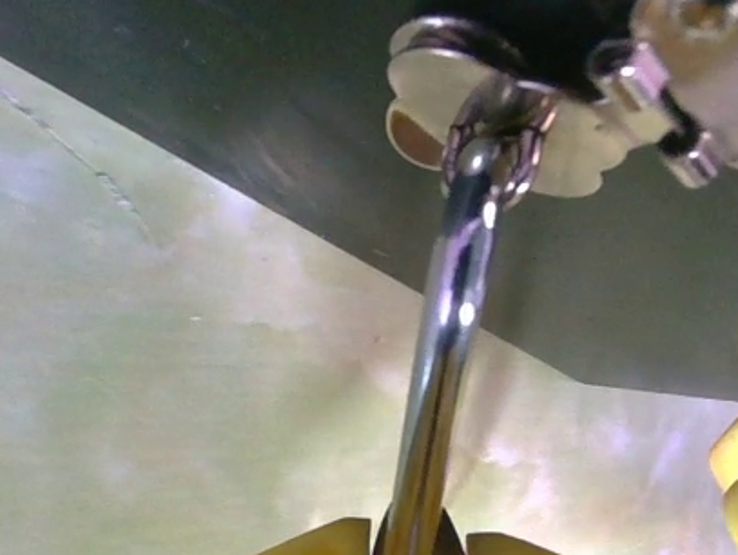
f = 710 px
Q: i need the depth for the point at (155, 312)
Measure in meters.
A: 0.100 meters.
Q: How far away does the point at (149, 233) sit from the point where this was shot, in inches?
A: 3.9 inches.
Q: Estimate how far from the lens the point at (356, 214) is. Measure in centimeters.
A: 10.1 centimeters.
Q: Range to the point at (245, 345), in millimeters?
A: 109 millimeters.
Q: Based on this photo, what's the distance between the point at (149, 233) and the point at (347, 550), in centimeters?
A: 5.0 centimeters.
